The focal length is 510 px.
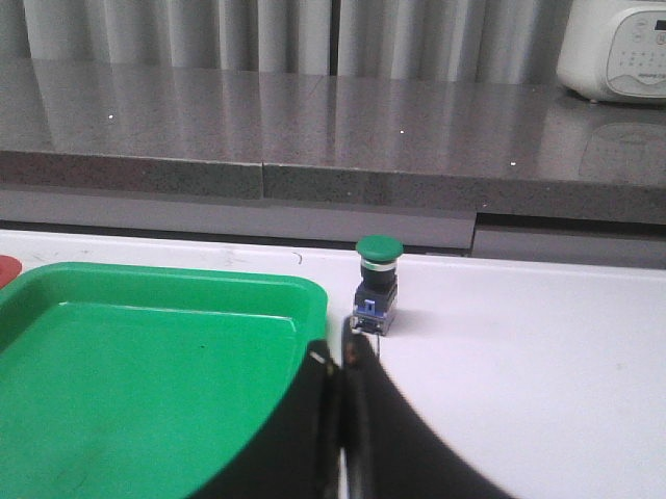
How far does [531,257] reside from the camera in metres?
0.560

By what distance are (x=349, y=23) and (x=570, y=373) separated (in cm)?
83.4

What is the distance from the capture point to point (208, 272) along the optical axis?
0.446 m

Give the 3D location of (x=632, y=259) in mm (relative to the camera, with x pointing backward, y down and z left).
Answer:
(-552, 23, -323)

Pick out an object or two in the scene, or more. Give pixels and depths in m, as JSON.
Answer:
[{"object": "white appliance", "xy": [615, 46], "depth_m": 0.812}]

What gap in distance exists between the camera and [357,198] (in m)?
0.534

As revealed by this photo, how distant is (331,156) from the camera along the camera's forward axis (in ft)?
1.841

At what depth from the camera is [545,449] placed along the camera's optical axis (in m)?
0.321

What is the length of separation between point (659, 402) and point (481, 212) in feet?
0.786

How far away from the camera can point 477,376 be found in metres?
0.381

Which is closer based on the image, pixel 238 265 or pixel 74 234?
pixel 238 265

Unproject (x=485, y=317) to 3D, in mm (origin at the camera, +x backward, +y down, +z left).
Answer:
(-452, 70, -137)

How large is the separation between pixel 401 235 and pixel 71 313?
33.0 cm

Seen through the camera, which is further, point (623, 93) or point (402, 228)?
point (623, 93)

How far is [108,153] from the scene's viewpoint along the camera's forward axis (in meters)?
0.544

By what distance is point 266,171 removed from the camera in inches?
20.86

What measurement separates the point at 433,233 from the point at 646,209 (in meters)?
0.207

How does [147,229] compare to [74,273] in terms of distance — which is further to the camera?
[147,229]
